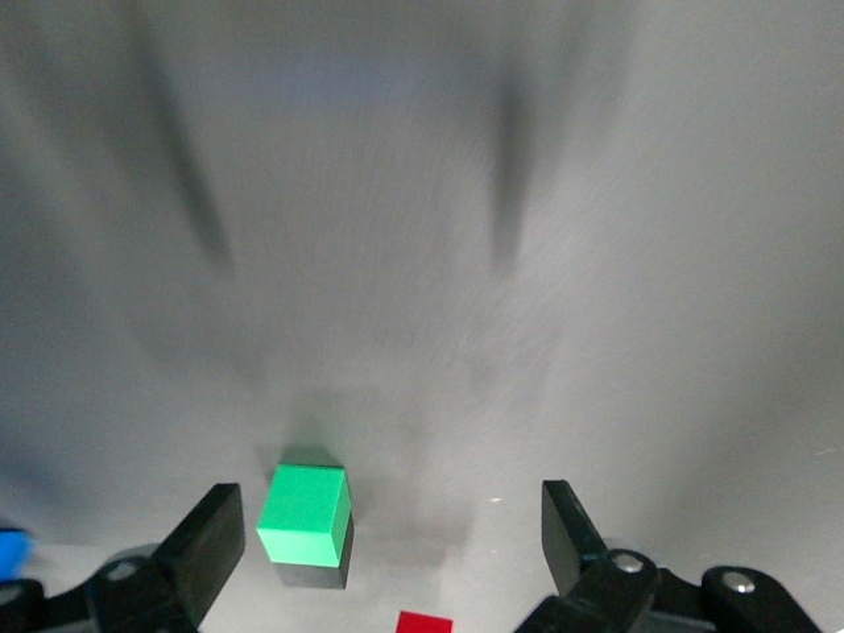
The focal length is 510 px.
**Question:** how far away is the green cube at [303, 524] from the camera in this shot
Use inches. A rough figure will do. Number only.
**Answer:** 9

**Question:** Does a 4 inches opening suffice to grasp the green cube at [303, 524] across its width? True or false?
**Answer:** true

